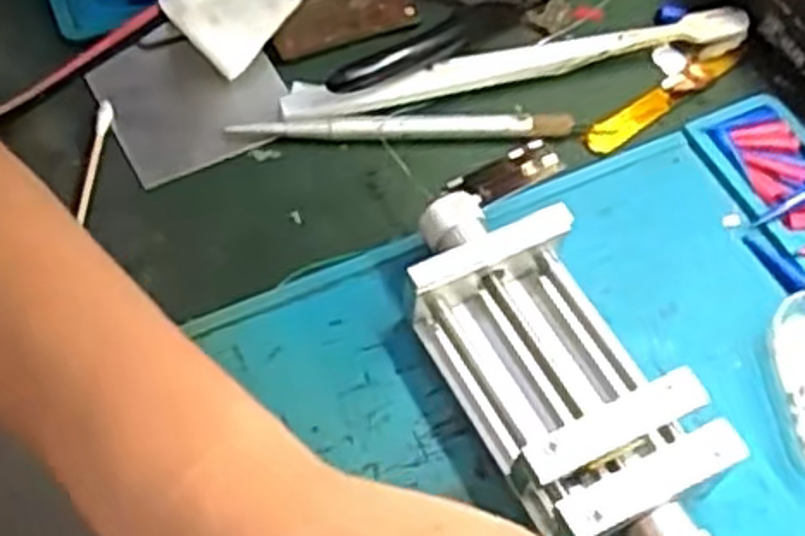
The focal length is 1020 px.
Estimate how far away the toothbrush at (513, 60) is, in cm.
39.6
